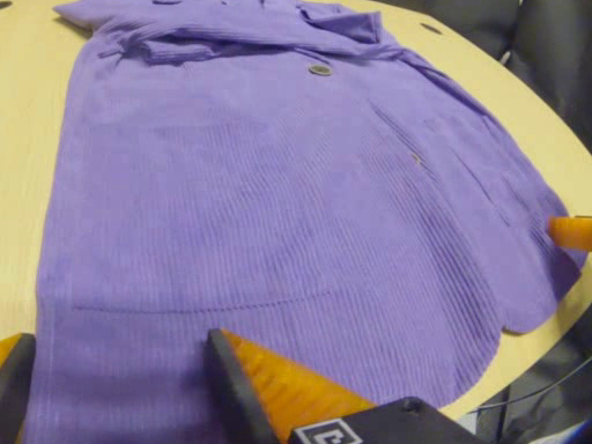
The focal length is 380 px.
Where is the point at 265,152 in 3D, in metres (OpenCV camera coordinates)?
(-0.020, -0.054, 0.252)

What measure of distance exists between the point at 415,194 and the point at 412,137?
0.262 ft

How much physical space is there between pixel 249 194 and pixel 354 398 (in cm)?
15.0

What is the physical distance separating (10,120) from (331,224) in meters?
0.251

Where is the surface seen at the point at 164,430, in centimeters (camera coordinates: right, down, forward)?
(-4.2, 10.0, 12.6)

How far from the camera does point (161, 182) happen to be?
0.688 ft

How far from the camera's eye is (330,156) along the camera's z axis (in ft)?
0.877

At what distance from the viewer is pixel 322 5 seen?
539 mm

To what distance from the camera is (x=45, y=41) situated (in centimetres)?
30.2

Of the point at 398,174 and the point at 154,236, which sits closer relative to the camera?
the point at 154,236

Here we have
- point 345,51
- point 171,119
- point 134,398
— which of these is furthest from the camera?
point 345,51

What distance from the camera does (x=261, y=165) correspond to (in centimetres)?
24.3

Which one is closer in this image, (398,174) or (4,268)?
(4,268)

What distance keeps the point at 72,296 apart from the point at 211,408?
89mm

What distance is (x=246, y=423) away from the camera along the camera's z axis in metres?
0.099

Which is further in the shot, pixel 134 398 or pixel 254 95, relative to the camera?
pixel 254 95

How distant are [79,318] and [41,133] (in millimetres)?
167

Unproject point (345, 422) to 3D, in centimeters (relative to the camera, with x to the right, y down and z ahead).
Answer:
(2.0, 6.0, 8.8)

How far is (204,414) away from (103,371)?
0.049m

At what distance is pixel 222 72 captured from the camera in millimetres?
308

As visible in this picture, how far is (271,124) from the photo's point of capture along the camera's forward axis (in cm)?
27.4

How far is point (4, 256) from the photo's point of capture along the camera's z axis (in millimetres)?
149

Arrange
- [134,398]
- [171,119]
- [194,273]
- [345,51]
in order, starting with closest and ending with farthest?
[134,398] → [194,273] → [171,119] → [345,51]
